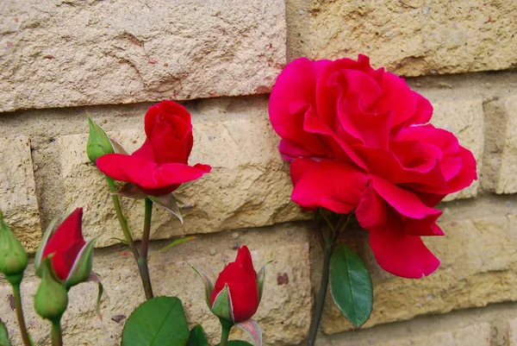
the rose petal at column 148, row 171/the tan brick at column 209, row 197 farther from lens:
the tan brick
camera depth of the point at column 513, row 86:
472 mm
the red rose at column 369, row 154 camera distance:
366 mm
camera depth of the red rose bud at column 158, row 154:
357 mm
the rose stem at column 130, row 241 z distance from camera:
392 mm
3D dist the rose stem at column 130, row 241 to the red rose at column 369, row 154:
129 mm
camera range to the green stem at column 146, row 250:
387 mm
